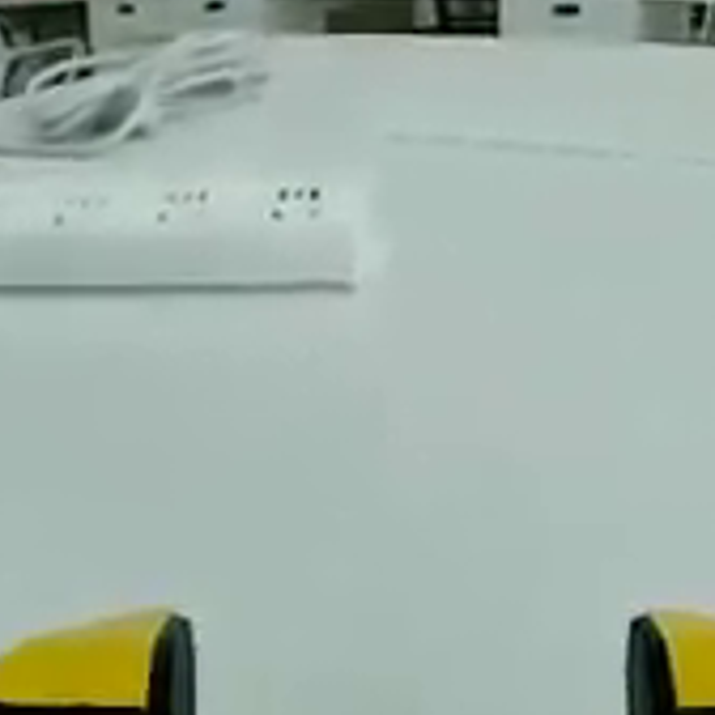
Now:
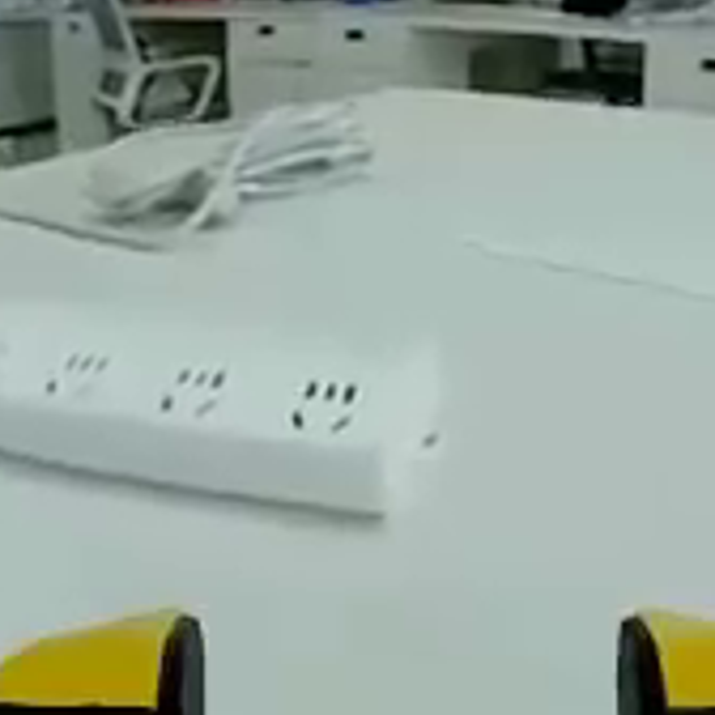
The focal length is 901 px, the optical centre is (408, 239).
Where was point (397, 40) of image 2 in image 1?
[256, 8]
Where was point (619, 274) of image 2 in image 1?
[508, 140]
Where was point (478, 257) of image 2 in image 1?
[383, 138]
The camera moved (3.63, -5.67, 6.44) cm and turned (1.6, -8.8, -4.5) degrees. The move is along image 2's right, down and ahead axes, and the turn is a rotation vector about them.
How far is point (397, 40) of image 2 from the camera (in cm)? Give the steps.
In image 1: (256, 8)
Lens distortion: too large to triangulate
Depth ≈ 282.8 cm
